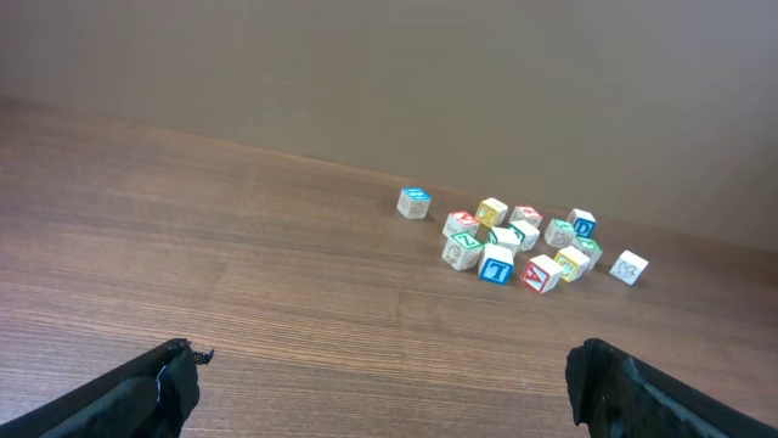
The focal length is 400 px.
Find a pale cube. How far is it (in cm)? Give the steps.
Location: (415, 201)
Edge pixels: (414, 187), (414, 218)
Size in pixels = 218 - 187 = 31 px
Actual size: about 3.9 cm
Distance from the camera = focal length * actual size / size in pixels = 400 * 3.9 / 31 = 50.3 cm
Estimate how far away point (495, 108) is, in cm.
58.3
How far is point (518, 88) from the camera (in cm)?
57.0
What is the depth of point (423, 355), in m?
0.32
